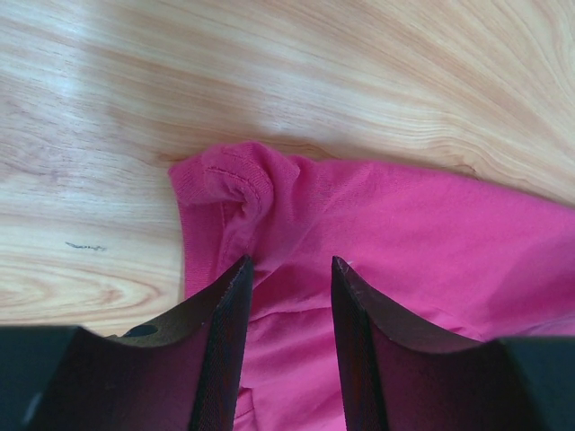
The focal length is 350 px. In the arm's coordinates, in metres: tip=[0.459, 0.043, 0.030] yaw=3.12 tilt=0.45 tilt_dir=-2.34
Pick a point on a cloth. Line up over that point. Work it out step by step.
Cloth: at (476, 255)
Where the gripper would land: (287, 258)
Gap right in the picture ≈ 0.119 m
Gap up in the picture ≈ -0.030 m
Picture right, in the arm's axes = (cos(yaw), sin(yaw)) = (cos(3.12), sin(3.12)) = (-1.000, 0.022)
Picture up, in the arm's axes = (-sin(yaw), cos(yaw)) = (-0.022, -1.000)
Move = gap right · picture right + gap up · picture up = 0.119 · (-1.000, 0.022) + (-0.030) · (-0.022, -1.000) = (-0.118, 0.033) m
Target = tip + move = (0.459, 0.043) + (-0.118, 0.033) = (0.341, 0.076) m
Length of the move = √((-0.118)² + 0.033²) = 0.123 m
Lined up to begin with (within 0.02 m)? 0.123 ≥ 0.02, so no
